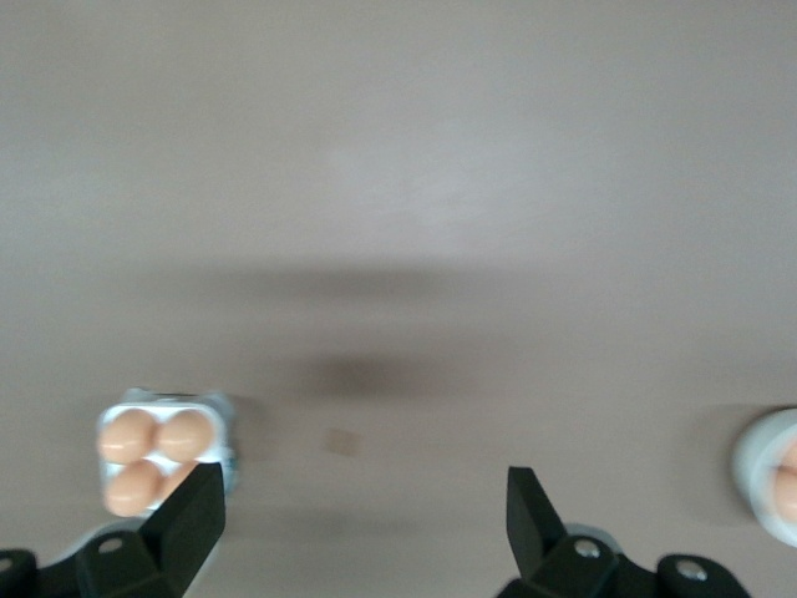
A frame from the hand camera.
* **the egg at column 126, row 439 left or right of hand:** left
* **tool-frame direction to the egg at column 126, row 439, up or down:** down
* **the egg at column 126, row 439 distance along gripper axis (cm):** 21.2
